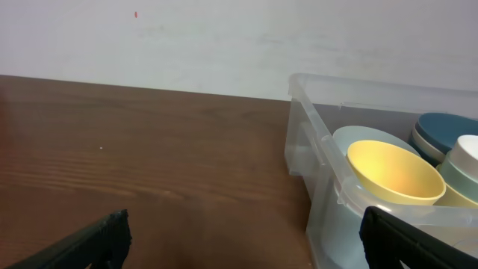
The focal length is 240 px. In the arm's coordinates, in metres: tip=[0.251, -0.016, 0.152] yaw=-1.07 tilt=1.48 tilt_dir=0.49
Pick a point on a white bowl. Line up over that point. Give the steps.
White bowl: at (464, 153)
Where the gripper would land: below the picture
Offset right in the picture ≈ 0.225 m
Offset up in the picture ≈ 0.129 m
Picture right, in the arm's axes = (cos(yaw), sin(yaw)) = (cos(-1.07), sin(-1.07)) = (0.480, -0.877)
Picture up, in the arm's axes = (-sin(yaw), cos(yaw)) = (0.877, 0.480)
Move = offset right × picture right + offset up × picture up = 0.225 × (0.480, -0.877) + 0.129 × (0.877, 0.480) = (0.221, -0.135) m
New position = tip + move = (0.251, -0.016) + (0.221, -0.135) = (0.472, -0.151) m
Distance to move = √(0.221² + (-0.135)²) = 0.259 m
Lined up to begin with (within 0.02 m)? 0.259 ≥ 0.02, so no
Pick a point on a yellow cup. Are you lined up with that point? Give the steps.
Yellow cup: at (452, 199)
Where the gripper would land: below the picture
Offset right in the picture ≈ 0.235 m
Offset up in the picture ≈ 0.117 m
Picture right, in the arm's axes = (cos(yaw), sin(yaw)) = (cos(-1.07), sin(-1.07)) = (0.480, -0.877)
Picture up, in the arm's axes = (-sin(yaw), cos(yaw)) = (0.877, 0.480)
Move = offset right × picture right + offset up × picture up = 0.235 × (0.480, -0.877) + 0.117 × (0.877, 0.480) = (0.215, -0.150) m
New position = tip + move = (0.251, -0.016) + (0.215, -0.150) = (0.466, -0.166) m
Distance to move = √(0.215² + (-0.150)²) = 0.262 m
Lined up (within 0.02 m)? 0.262 ≥ 0.02, so no
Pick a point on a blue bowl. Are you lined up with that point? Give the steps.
Blue bowl: at (441, 127)
Where the gripper would land: below the picture
Offset right in the picture ≈ 0.298 m
Offset up in the picture ≈ 0.239 m
Picture right, in the arm's axes = (cos(yaw), sin(yaw)) = (cos(-1.07), sin(-1.07)) = (0.480, -0.877)
Picture up, in the arm's axes = (-sin(yaw), cos(yaw)) = (0.877, 0.480)
Move = offset right × picture right + offset up × picture up = 0.298 × (0.480, -0.877) + 0.239 × (0.877, 0.480) = (0.353, -0.147) m
New position = tip + move = (0.251, -0.016) + (0.353, -0.147) = (0.604, -0.163) m
Distance to move = √(0.353² + (-0.147)²) = 0.382 m
Lined up (within 0.02 m)? 0.382 ≥ 0.02, so no
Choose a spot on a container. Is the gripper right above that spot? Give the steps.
Container: at (336, 103)
Where the gripper would land: below the picture
Offset right in the picture ≈ 0.156 m
Offset up in the picture ≈ 0.283 m
Picture right, in the arm's axes = (cos(yaw), sin(yaw)) = (cos(-1.07), sin(-1.07)) = (0.480, -0.877)
Picture up, in the arm's axes = (-sin(yaw), cos(yaw)) = (0.877, 0.480)
Move = offset right × picture right + offset up × picture up = 0.156 × (0.480, -0.877) + 0.283 × (0.877, 0.480) = (0.323, -0.001) m
New position = tip + move = (0.251, -0.016) + (0.323, -0.001) = (0.574, -0.017) m
Distance to move = √(0.323² + (-0.001)²) = 0.323 m
Lined up (within 0.02 m)? 0.323 ≥ 0.02, so no
